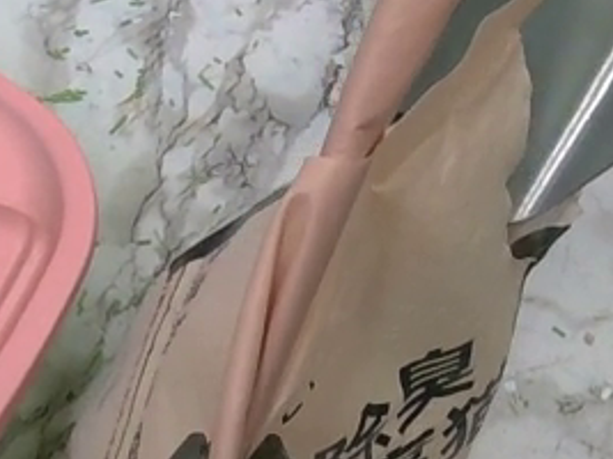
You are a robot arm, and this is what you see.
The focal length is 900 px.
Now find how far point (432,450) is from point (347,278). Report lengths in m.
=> 0.084m
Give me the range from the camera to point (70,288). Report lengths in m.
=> 0.325m
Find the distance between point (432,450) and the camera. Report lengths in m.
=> 0.218m
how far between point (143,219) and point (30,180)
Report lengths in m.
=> 0.111m
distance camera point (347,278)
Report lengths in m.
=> 0.152m
